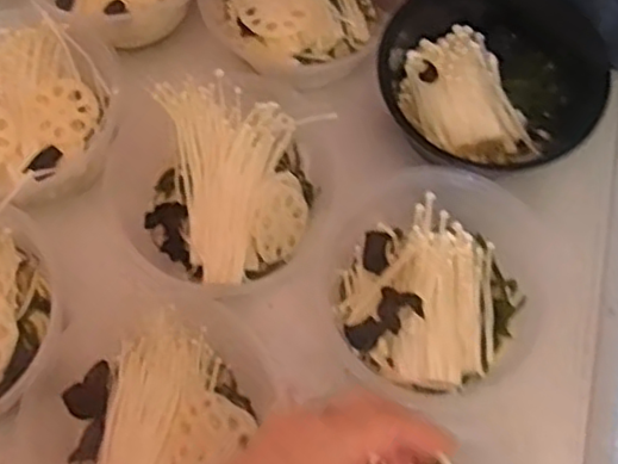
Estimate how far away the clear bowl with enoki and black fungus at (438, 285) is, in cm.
53.8
